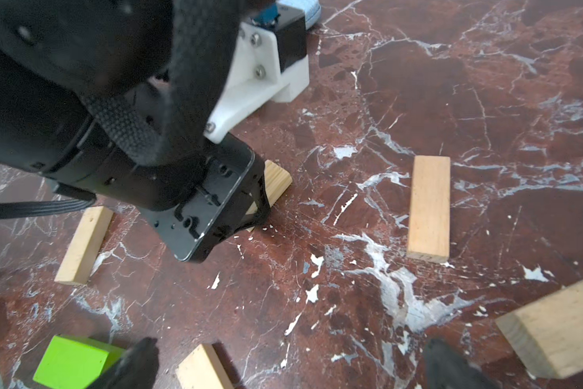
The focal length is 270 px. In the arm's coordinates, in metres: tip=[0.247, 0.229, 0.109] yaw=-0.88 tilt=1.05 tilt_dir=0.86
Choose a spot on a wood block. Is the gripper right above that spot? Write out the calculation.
Wood block: at (428, 214)
Going straight down, the gripper lands at: (329, 362)
Error right in the image ≈ 0.081 m
Error up in the image ≈ 0.082 m
Image right, in the arm's axes = (cos(yaw), sin(yaw)) = (cos(-0.88), sin(-0.88)) = (0.637, -0.771)
Image up, in the arm's axes = (-sin(yaw), cos(yaw)) = (0.771, 0.637)
Move = error right · image right + error up · image up = 0.081 · (0.637, -0.771) + 0.082 · (0.771, 0.637) = (0.115, -0.010) m
Goal = tip + move = (0.247, 0.229) + (0.115, -0.010) = (0.362, 0.219) m
Distance to move = √(0.115² + (-0.010)²) = 0.115 m
Lined up (within 0.02 m)? 0.115 ≥ 0.02, so no
